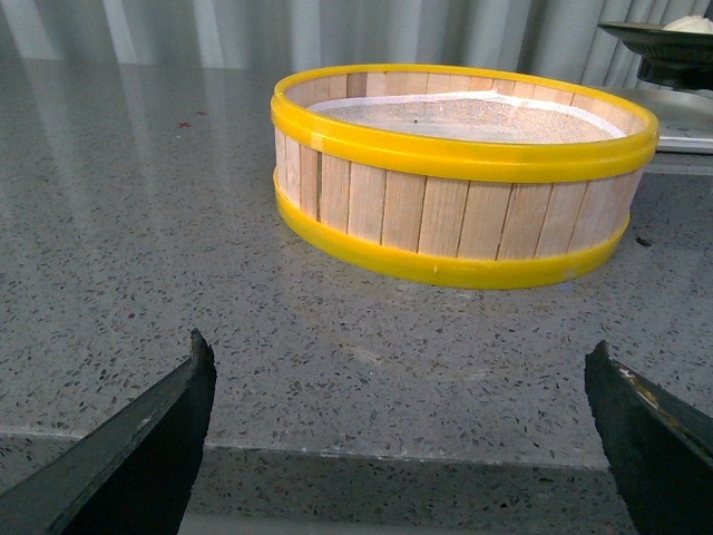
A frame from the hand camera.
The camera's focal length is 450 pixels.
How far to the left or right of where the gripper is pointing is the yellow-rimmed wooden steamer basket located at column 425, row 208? Something like 2.1cm right.
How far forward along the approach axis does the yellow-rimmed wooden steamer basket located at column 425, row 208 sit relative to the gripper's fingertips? 10.6cm in the pointing direction.
